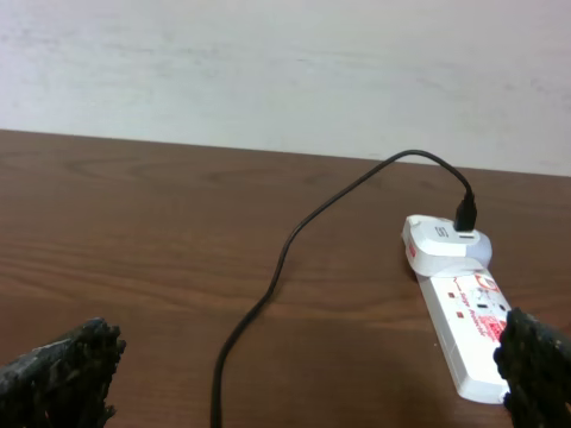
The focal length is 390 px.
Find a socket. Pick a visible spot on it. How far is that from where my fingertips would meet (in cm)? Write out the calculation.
Where the fingertips would meet: pixel (297, 354), depth ≈ 9.5 cm
Socket: pixel (469, 320), depth ≈ 29.1 cm
Ahead = object depth − fingertip depth = 29.1 − 9.5 = 19.6 cm
Right of the fingertips ≈ 13.0 cm
Down from the fingertips ≈ 4.7 cm
Distance = √(ahead² + right² + down²) = √(19.6² + 13.0² + 4.7²) = 24.0 cm
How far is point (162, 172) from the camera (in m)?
0.53
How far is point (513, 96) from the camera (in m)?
0.56
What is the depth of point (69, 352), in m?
0.08
